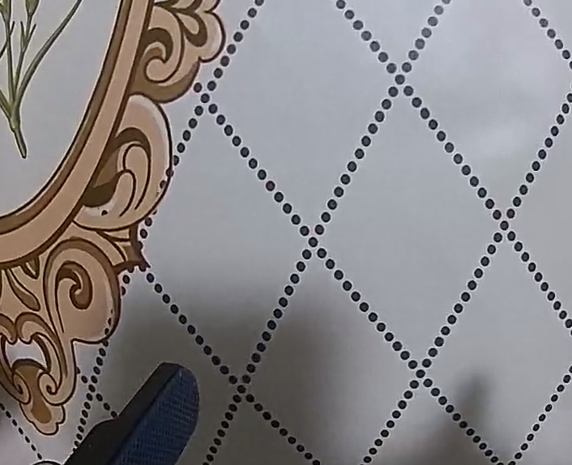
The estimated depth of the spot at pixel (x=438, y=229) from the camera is 17 centimeters.
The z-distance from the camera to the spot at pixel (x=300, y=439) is 19 centimeters.
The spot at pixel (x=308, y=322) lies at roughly 18 centimeters from the camera.
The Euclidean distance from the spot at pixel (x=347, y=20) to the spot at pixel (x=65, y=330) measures 17 centimeters.
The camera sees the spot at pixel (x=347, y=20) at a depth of 16 centimeters.
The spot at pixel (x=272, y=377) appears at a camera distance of 19 centimeters.
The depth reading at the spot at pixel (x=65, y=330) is 20 centimeters.
